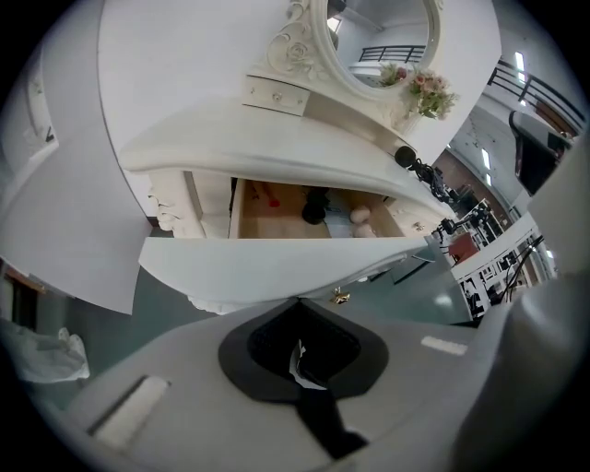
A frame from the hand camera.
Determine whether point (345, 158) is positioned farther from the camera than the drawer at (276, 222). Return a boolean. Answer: false
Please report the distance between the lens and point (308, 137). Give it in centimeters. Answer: 21.3 centimeters
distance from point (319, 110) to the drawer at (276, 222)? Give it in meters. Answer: 0.399 meters
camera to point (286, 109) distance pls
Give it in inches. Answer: 11.7 inches
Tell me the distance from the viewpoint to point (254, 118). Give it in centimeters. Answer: 21.4 centimeters
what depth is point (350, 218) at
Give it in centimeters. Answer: 32.9 centimeters
